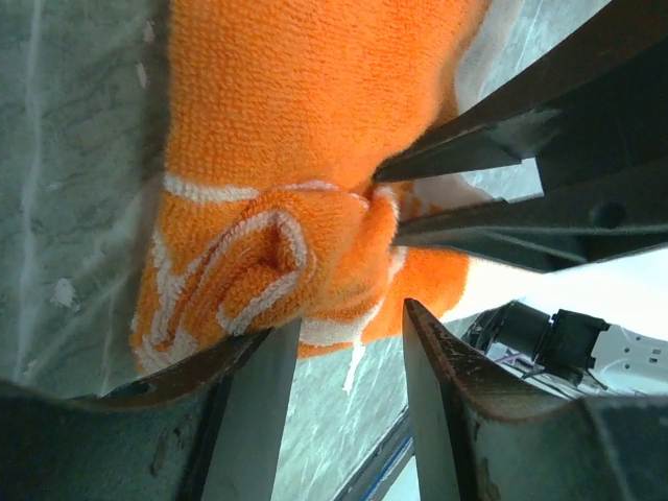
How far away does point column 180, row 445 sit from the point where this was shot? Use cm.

Point column 180, row 445 sits about 5.8cm away.

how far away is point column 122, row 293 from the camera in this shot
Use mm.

120mm from the camera.

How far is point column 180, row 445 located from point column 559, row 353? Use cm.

Roughly 55.8cm in a straight line.

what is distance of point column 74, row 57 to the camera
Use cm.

That's 9.1cm.

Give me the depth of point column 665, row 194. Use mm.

The camera is 114mm from point column 665, row 194.

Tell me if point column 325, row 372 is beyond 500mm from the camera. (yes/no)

No

